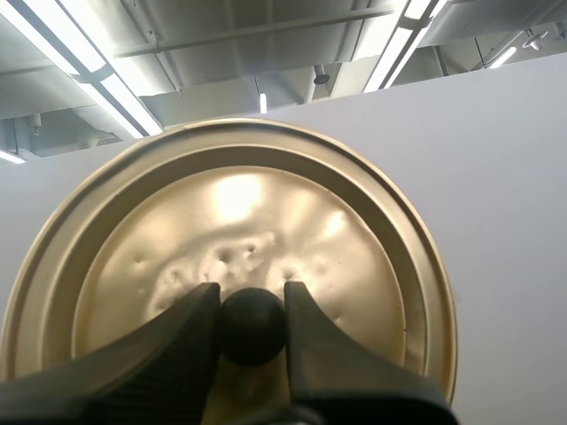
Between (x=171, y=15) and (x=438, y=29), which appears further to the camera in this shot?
(x=438, y=29)

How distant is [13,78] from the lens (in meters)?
2.27

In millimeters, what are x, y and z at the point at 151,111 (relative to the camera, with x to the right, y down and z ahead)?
(-1124, -822, 2797)

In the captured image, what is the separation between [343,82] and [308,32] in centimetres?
83.0

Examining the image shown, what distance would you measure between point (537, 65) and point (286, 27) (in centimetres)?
174.1

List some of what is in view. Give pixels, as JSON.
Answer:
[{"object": "lid", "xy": [240, 222]}]

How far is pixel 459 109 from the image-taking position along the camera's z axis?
403 mm

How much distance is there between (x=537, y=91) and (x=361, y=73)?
252.5 cm

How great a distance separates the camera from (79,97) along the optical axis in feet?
8.65

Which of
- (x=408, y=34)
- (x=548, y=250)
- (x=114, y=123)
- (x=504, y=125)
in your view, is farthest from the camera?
(x=114, y=123)

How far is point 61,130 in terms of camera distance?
3090 millimetres

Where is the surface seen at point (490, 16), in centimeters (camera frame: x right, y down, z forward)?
(126.5, -123.4, 215.0)

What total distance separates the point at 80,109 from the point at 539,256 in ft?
11.16

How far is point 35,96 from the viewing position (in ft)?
8.31

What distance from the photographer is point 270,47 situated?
211.5 centimetres

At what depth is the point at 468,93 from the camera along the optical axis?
410 mm

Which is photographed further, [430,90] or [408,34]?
[408,34]

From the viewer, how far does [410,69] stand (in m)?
3.09
